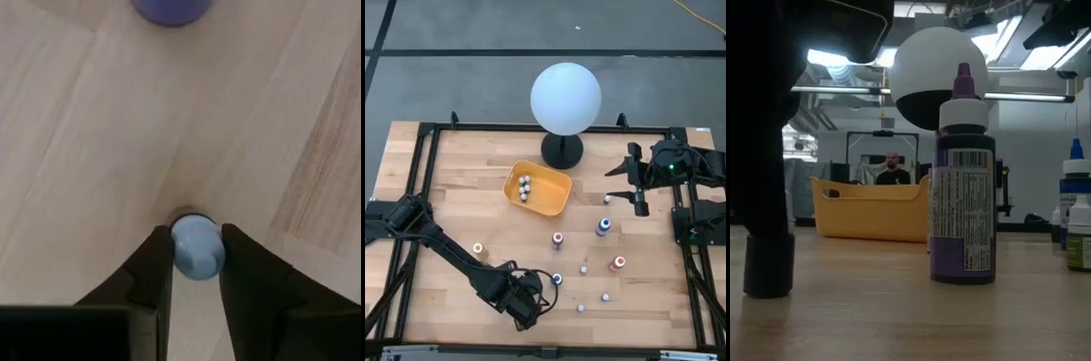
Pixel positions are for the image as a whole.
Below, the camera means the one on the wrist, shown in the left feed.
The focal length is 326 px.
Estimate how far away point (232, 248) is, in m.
0.09
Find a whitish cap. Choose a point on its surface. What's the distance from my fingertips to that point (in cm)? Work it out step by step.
Where the fingertips would meet: pixel (184, 240), depth ~ 11.0 cm
Whitish cap: pixel (196, 241), depth ~ 9.2 cm
Ahead = object depth - fingertip depth = 9.2 - 11.0 = -1.8 cm
Right of the fingertips ~ 0.2 cm
Down from the fingertips ~ -0.3 cm
Distance = sqrt(ahead**2 + right**2 + down**2) = sqrt((-1.8)**2 + 0.2**2 + (-0.3)**2) = 1.8 cm
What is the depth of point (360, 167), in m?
0.13
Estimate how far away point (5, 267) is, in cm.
12.5
